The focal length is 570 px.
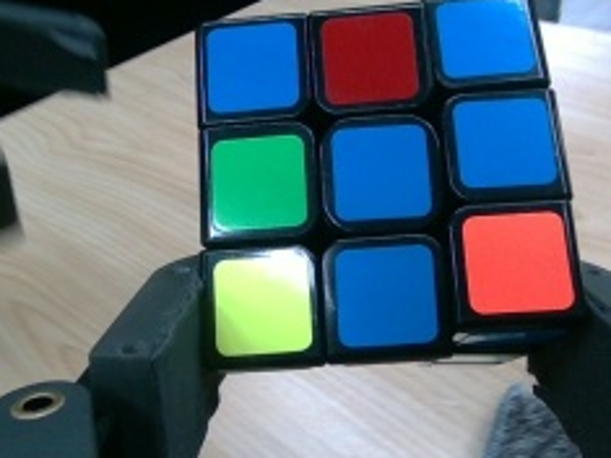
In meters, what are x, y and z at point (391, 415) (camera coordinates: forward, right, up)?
(0.221, 0.035, -0.074)

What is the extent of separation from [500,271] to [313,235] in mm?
29

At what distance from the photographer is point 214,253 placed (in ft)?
0.293

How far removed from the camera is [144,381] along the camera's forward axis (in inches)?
2.69

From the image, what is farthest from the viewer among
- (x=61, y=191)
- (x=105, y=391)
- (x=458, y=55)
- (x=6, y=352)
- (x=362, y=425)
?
(x=61, y=191)

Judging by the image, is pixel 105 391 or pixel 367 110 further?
pixel 367 110

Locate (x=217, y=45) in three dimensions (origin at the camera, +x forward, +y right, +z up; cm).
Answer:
(9.6, -1.4, 3.0)

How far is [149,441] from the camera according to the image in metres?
0.070

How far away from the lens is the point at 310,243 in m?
0.089

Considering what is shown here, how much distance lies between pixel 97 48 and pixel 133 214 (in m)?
0.176

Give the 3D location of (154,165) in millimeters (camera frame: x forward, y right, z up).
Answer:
(391, -101, 43)

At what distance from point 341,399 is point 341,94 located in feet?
0.546

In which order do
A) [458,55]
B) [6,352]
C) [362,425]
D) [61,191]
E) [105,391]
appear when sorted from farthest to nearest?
[61,191] > [6,352] > [362,425] > [458,55] > [105,391]

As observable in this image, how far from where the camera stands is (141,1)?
3.598 feet

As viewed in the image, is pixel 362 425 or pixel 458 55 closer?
pixel 458 55

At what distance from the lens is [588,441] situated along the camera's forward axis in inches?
3.13

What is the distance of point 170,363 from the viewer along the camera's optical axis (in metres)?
0.073

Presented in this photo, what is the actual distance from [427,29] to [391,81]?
0.011 m

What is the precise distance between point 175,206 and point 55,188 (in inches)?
3.69

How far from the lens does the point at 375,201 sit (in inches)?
3.44

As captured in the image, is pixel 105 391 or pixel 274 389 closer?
pixel 105 391

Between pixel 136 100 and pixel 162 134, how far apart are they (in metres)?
0.069

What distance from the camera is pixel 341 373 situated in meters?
0.240
